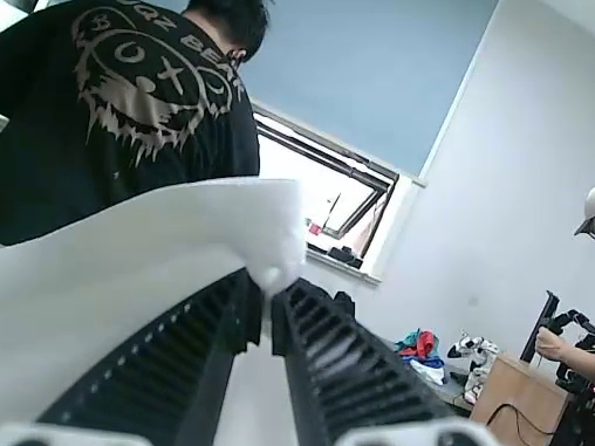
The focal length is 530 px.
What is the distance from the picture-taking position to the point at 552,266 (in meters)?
2.83

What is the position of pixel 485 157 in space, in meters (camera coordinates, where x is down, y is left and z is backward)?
(-0.329, -0.940, -2.646)

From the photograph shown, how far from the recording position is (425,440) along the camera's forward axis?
7.6 cm

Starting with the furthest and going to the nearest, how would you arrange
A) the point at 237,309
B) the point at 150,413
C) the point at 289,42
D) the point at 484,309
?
the point at 484,309
the point at 289,42
the point at 237,309
the point at 150,413

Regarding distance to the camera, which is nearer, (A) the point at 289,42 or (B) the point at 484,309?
(A) the point at 289,42

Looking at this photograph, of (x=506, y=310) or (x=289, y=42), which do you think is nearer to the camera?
(x=289, y=42)

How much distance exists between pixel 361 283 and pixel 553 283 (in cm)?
109.6

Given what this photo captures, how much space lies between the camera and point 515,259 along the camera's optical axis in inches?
109.18

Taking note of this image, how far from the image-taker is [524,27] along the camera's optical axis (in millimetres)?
2601

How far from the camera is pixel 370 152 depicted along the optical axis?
2.46m

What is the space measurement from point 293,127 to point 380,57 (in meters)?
0.52

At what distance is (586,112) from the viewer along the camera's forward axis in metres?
2.77

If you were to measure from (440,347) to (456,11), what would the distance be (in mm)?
1648

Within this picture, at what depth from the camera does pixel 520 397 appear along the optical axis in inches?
72.35

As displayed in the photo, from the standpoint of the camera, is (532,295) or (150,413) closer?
(150,413)

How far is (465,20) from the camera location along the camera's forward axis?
2501 mm

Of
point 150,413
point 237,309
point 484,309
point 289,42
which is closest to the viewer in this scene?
point 150,413

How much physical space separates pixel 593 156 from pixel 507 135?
1.767 feet

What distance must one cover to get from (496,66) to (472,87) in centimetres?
16.4

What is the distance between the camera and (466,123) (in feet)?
8.50

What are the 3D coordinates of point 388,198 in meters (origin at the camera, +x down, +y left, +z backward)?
(-0.118, -0.435, -2.530)

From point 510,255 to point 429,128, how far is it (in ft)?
2.68

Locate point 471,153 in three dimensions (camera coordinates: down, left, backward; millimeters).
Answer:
(-343, -863, -2622)
